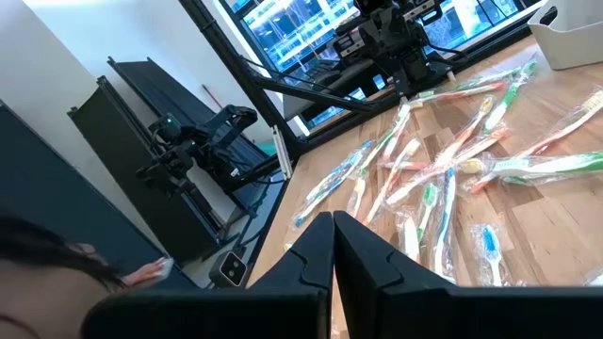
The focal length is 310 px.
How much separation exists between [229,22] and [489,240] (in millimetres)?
3813

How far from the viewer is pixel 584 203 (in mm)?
265

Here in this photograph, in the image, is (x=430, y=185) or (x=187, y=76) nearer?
(x=430, y=185)

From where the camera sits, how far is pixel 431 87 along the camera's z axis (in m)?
0.678

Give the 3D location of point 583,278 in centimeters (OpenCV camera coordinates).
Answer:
(20.1, 8.0, 22.1)

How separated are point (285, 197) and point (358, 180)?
0.648 ft

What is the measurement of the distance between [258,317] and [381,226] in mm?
383

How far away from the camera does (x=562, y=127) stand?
35.2 cm

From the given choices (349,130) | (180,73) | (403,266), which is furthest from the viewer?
(180,73)

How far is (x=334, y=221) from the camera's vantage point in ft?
0.309

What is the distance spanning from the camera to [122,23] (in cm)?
291.7

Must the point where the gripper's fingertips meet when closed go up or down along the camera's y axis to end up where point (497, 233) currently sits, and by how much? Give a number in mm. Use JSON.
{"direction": "down", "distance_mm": 44}

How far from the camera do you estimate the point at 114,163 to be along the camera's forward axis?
8.699 feet

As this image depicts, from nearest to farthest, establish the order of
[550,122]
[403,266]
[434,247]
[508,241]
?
1. [403,266]
2. [508,241]
3. [434,247]
4. [550,122]

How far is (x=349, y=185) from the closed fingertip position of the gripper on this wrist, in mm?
430

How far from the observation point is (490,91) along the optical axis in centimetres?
51.9

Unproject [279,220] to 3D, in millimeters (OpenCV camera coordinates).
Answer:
(-54, 101, 587)

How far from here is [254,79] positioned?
0.749 m

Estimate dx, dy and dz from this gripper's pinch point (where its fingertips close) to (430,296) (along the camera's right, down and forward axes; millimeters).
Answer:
(5, -2, -69)

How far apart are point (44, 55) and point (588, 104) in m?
3.239

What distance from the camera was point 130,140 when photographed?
103.69 inches

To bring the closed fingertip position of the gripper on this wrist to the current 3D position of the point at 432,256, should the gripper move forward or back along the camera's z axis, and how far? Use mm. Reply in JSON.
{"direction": "forward", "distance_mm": 200}

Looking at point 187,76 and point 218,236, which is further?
point 187,76

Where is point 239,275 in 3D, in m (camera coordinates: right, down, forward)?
(-0.107, 0.169, 0.482)

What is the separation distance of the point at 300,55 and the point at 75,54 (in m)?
2.186

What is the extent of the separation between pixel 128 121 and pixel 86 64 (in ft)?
1.758

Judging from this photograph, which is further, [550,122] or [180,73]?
[180,73]
